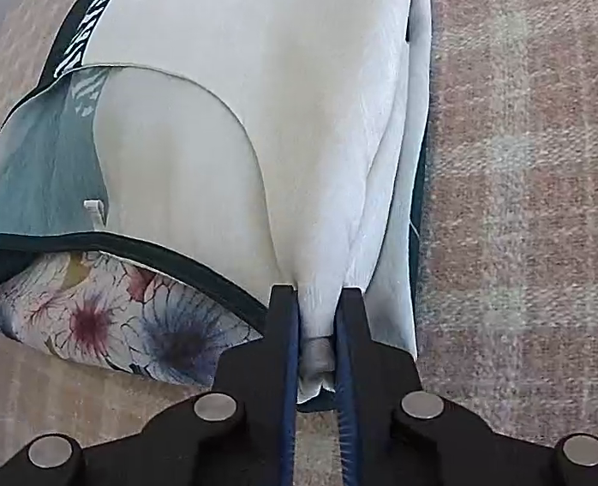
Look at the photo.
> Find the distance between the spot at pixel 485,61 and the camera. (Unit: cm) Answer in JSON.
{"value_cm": 13.0}
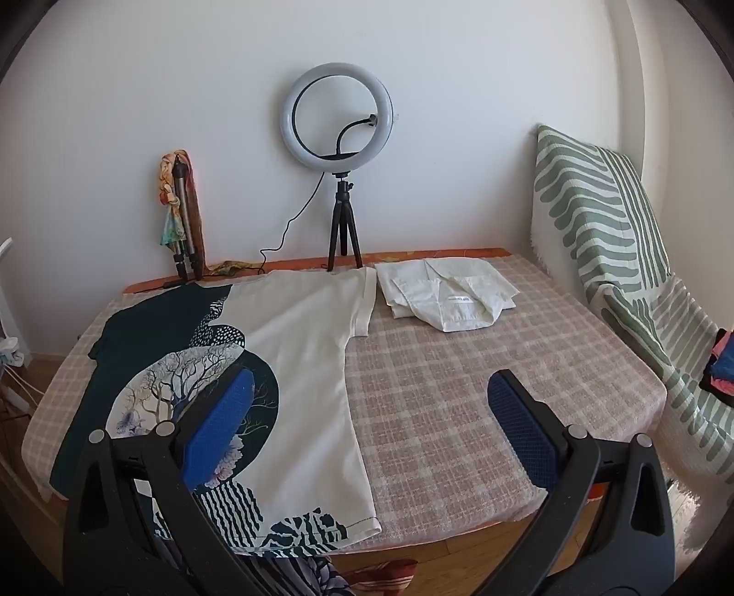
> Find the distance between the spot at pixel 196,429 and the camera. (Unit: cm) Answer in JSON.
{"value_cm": 6.4}
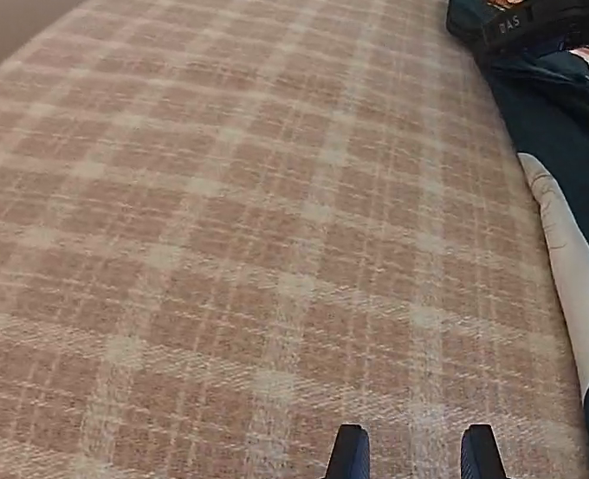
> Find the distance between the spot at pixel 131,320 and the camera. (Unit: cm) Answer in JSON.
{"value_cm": 16.3}
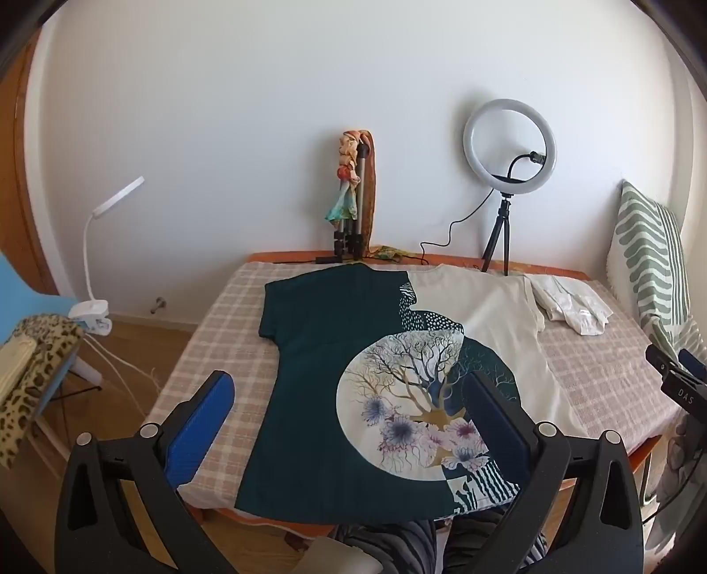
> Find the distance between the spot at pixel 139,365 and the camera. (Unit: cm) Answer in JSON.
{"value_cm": 79.1}
